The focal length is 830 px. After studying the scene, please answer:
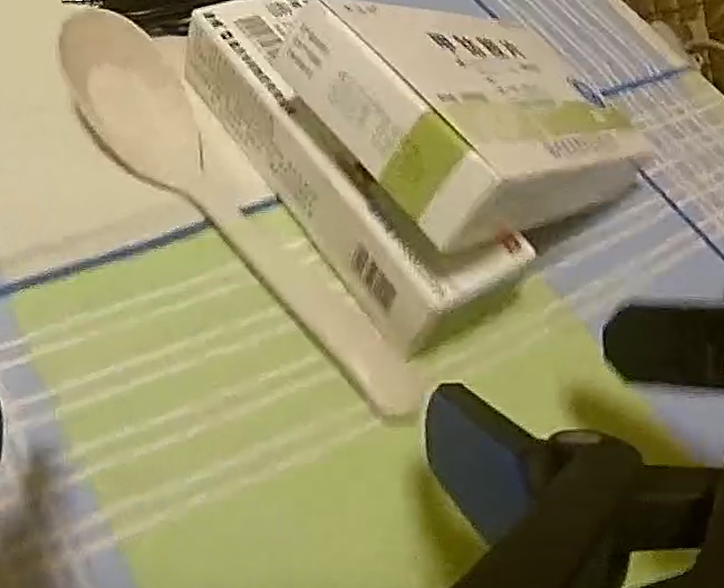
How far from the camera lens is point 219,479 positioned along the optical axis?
0.191 m

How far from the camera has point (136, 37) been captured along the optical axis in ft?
0.818

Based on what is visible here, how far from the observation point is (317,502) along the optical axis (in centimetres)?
19.4

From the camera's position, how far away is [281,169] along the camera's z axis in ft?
0.782

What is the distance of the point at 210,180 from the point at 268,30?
0.168ft

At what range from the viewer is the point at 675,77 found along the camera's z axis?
1.146 ft

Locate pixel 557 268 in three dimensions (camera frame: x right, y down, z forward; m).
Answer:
(0.062, -0.007, 0.259)

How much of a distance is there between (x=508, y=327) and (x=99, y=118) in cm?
13.8

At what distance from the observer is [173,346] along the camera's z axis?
0.688ft

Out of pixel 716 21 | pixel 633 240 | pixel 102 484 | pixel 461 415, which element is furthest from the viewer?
pixel 716 21

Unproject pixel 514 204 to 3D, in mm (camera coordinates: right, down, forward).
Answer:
(39, -22, 205)

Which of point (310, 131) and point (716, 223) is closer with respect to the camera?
point (310, 131)

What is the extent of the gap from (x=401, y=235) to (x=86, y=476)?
9.7 centimetres

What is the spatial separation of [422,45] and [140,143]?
9.2 cm

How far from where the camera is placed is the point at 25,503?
0.174m

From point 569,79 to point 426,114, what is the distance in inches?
4.14

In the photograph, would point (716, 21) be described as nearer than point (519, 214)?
No

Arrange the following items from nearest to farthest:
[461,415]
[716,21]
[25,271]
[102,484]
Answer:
[461,415] < [102,484] < [25,271] < [716,21]

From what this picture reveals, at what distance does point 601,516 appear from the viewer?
0.086 m

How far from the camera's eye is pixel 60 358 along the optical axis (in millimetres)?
198

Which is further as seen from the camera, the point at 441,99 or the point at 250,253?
the point at 250,253

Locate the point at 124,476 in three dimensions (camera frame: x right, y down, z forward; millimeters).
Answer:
(-54, 43, 185)

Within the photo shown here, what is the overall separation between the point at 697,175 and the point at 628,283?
0.077 m
